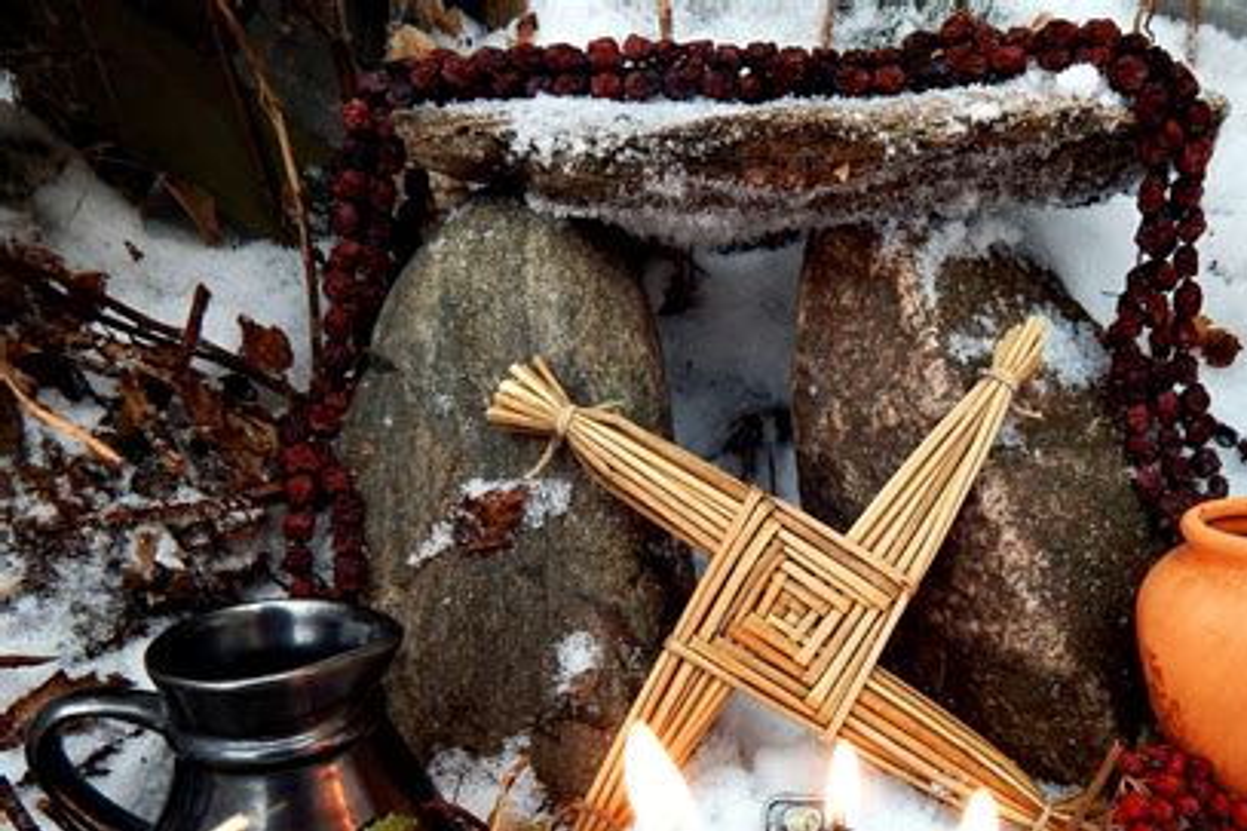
Camera-to-straw brigid's cross at (804, 596) range? In cm, please.
56 centimetres

How much does the large rock at (788, 154) measure along its longest side? In cm, please.
27 centimetres

Taking depth into account, what's the distance between the large rock at (788, 154) and the straw brigid's cross at (804, 596)? In cm, please.
15 centimetres

